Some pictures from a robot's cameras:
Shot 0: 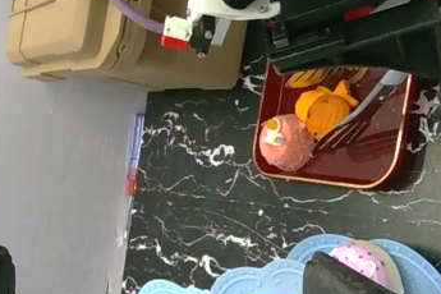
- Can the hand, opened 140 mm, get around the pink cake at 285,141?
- yes
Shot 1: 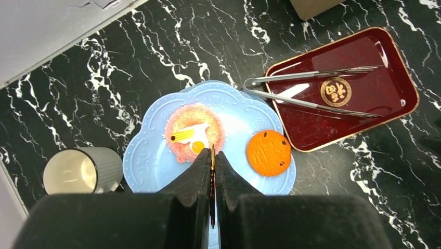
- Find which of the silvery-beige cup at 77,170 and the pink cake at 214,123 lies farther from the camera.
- the silvery-beige cup
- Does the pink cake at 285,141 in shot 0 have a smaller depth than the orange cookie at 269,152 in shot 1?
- no
